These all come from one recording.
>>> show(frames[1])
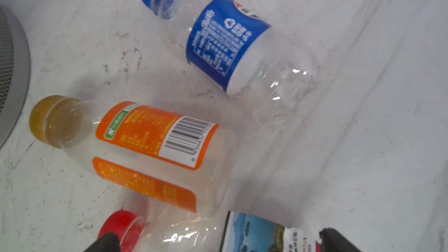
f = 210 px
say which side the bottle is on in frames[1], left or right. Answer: Left.
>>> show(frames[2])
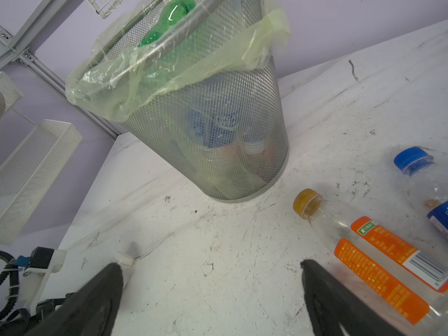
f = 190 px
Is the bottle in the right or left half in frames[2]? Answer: Right.
